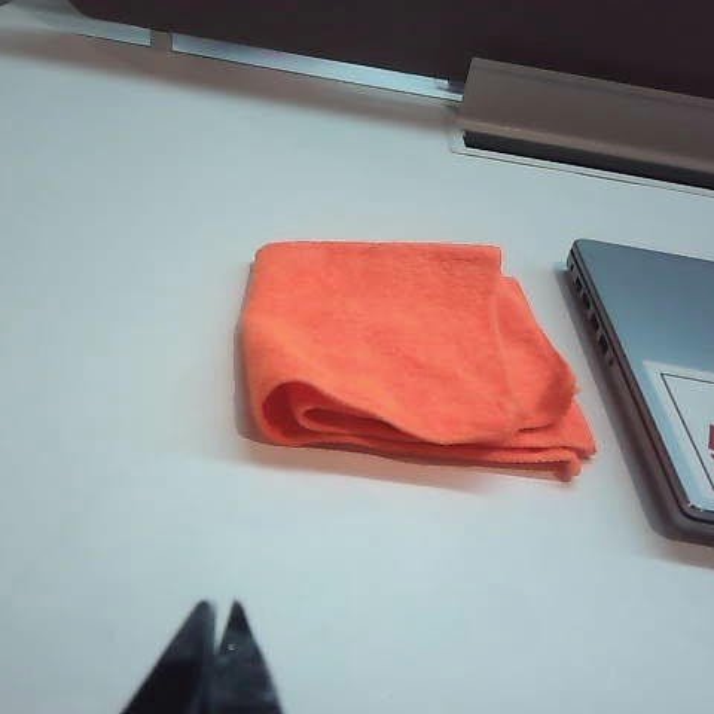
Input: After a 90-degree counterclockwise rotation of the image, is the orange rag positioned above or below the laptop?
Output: below
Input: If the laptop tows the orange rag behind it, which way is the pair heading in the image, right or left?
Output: right
